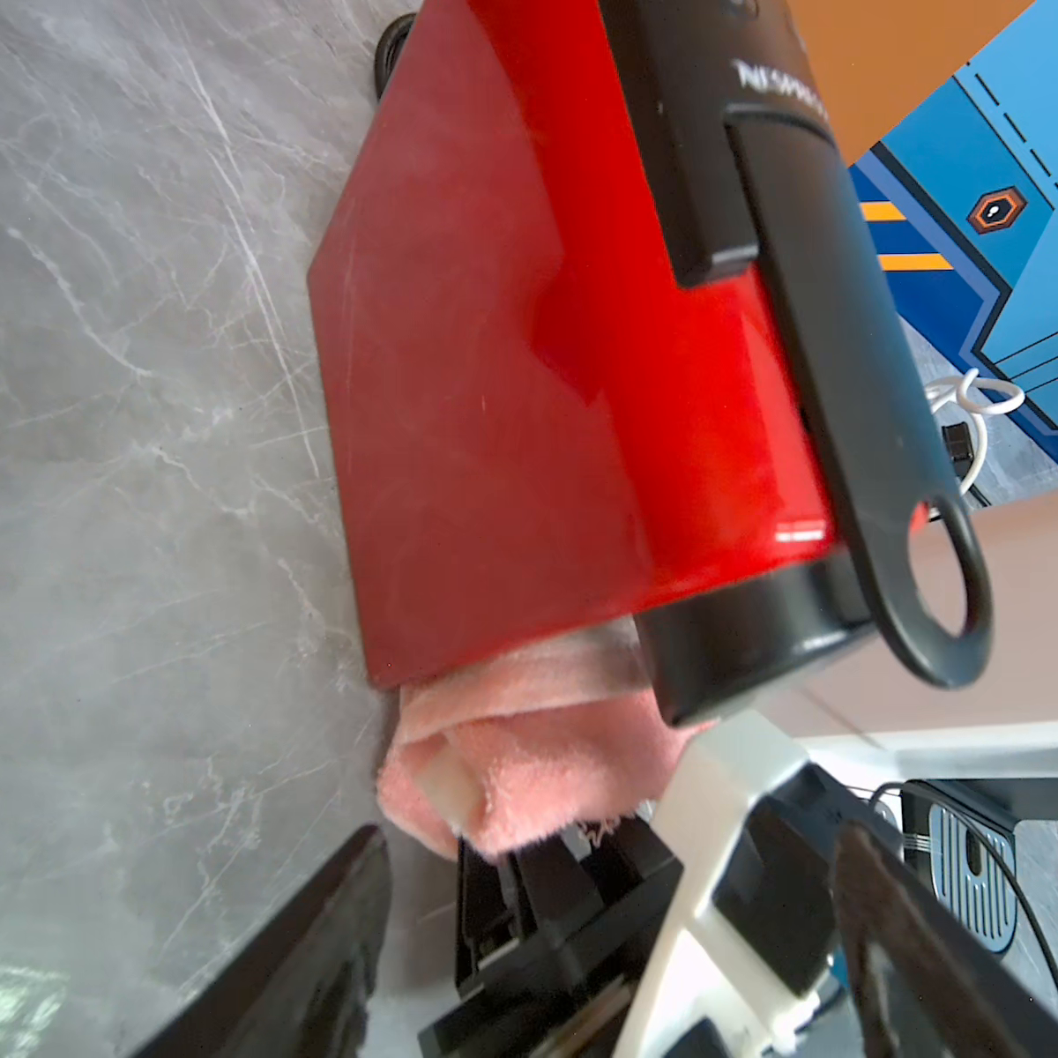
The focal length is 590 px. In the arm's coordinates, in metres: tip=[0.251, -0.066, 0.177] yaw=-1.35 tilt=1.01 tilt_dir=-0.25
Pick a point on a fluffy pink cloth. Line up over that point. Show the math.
Fluffy pink cloth: at (538, 743)
Where the gripper would land: (355, 813)
Error right in the picture ≈ 0.023 m
Error up in the picture ≈ 0.019 m
Picture right, in the arm's axes = (cos(yaw), sin(yaw)) = (cos(-1.35), sin(-1.35)) = (0.219, -0.976)
Picture up, in the arm's axes = (-sin(yaw), cos(yaw)) = (0.976, 0.219)
Move = error right * picture right + error up * picture up = 0.023 * (0.219, -0.976) + 0.019 * (0.976, 0.219) = (0.024, -0.018) m
Goal = tip + move = (0.251, -0.066) + (0.024, -0.018) = (0.275, -0.084) m
Distance to move = sqrt(0.024^2 + (-0.018)^2) = 0.030 m
Lined up before moving (within 0.02 m)? 0.030 >= 0.02, so no
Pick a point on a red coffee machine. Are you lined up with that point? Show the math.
Red coffee machine: at (631, 424)
Where the gripper would land: (355, 813)
Error right in the picture ≈ -0.004 m
Error up in the picture ≈ 0.069 m
Picture right, in the arm's axes = (cos(yaw), sin(yaw)) = (cos(-1.35), sin(-1.35)) = (0.219, -0.976)
Picture up, in the arm's axes = (-sin(yaw), cos(yaw)) = (0.976, 0.219)
Move = error right * picture right + error up * picture up = -0.004 * (0.219, -0.976) + 0.069 * (0.976, 0.219) = (0.066, 0.019) m
Goal = tip + move = (0.251, -0.066) + (0.066, 0.019) = (0.317, -0.047) m
Distance to move = sqrt(0.066^2 + 0.019^2) = 0.069 m
Lined up (within 0.02 m)? 0.069 >= 0.02, so no
